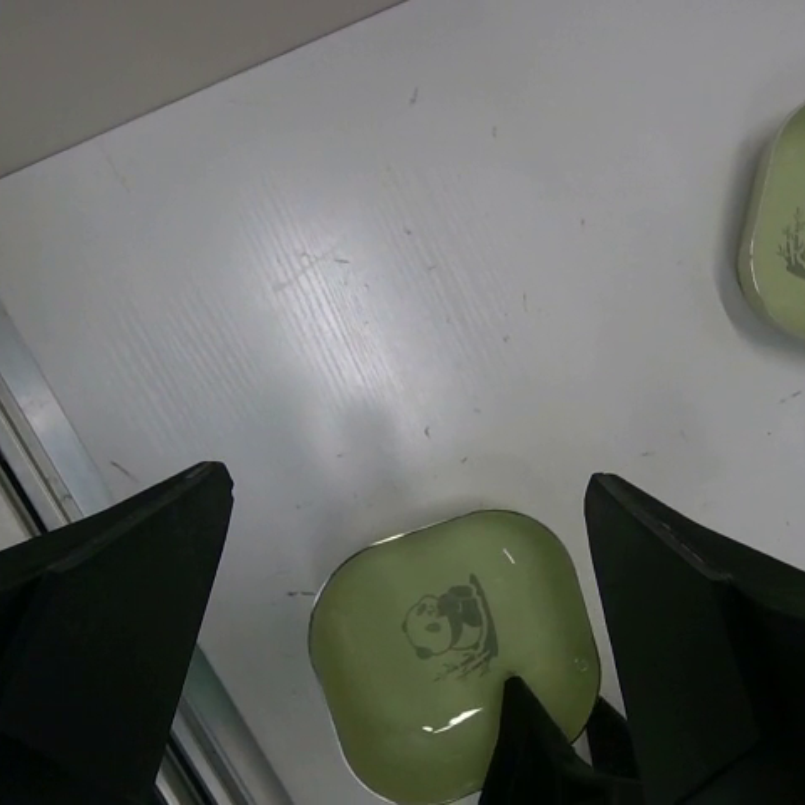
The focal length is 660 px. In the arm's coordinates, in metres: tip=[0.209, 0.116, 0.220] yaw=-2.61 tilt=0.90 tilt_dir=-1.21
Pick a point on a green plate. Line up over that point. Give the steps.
Green plate: pixel (451, 607)
Going straight down, the gripper lands at: (341, 438)
Gap right in the picture ≈ 0.063 m
Gap up in the picture ≈ -0.095 m
Picture right, in the arm's axes = (cos(yaw), sin(yaw)) = (cos(-2.61), sin(-2.61)) = (-0.862, -0.507)
Picture up, in the arm's axes = (-sin(yaw), cos(yaw)) = (0.507, -0.862)
Move = gap right × picture right + gap up × picture up = 0.063 × (-0.862, -0.507) + (-0.095) × (0.507, -0.862) = (-0.102, 0.050) m
New position = tip + move = (0.209, 0.116) + (-0.102, 0.050) = (0.107, 0.166) m
Distance to move = √((-0.102)² + 0.050²) = 0.114 m
Lined up to begin with (within 0.02 m)? 0.114 ≥ 0.02, so no
